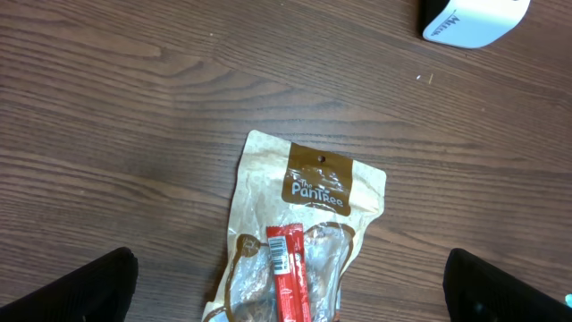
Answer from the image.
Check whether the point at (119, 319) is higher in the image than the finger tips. no
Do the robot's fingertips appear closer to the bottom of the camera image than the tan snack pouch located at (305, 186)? yes
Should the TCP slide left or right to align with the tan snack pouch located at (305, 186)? right
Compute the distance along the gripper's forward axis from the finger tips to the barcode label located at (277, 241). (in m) about 0.134 m
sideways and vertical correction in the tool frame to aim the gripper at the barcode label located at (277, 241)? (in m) left 0.008 m / down 0.109 m
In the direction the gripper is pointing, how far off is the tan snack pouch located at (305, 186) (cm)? about 16.8 cm
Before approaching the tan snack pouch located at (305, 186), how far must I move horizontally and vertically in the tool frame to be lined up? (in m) right 0.017 m / down 0.070 m
